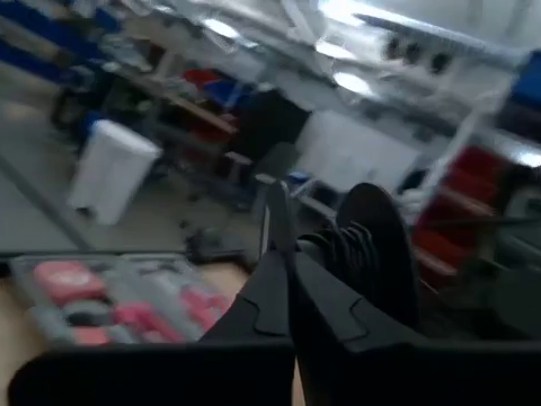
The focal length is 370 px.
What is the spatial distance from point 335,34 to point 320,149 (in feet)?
4.713

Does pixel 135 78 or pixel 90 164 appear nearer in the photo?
pixel 90 164

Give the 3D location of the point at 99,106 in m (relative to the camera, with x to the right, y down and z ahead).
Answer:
(-1.761, -0.992, 3.701)

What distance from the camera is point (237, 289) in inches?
24.96

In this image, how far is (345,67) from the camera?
4757mm

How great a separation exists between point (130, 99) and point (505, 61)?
3668 mm

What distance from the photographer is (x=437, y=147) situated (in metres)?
4.556

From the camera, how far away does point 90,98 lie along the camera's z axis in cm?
367.6

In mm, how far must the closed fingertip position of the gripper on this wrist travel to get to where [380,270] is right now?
49

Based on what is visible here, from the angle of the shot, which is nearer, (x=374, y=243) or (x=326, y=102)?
(x=374, y=243)

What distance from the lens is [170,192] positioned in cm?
377.3

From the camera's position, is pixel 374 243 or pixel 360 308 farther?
pixel 374 243

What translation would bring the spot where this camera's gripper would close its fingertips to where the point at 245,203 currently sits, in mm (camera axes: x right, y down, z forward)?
(-233, -14, 3110)

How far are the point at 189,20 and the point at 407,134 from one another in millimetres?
3216

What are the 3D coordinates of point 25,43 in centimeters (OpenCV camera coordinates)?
(-279.2, -181.5, 404.6)

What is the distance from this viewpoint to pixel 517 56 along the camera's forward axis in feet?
11.075

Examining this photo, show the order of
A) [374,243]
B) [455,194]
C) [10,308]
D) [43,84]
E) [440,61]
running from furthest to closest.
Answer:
[43,84] → [440,61] → [455,194] → [10,308] → [374,243]

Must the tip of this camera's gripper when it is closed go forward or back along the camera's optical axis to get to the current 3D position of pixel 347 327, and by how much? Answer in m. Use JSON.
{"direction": "back", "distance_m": 0.046}

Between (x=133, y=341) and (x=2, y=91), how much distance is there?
5125mm

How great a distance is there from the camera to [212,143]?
12.324ft

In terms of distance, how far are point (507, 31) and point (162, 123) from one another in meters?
3.350

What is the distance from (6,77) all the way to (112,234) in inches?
130.50

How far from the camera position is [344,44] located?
14.736ft

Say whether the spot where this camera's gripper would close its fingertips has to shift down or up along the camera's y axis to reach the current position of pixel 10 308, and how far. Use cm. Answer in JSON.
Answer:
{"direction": "down", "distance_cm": 7.6}

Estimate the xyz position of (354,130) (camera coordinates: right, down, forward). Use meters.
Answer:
(1.110, -0.964, 4.883)

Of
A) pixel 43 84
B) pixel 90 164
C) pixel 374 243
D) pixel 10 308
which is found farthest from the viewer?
pixel 43 84

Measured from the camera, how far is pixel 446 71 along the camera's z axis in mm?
4081
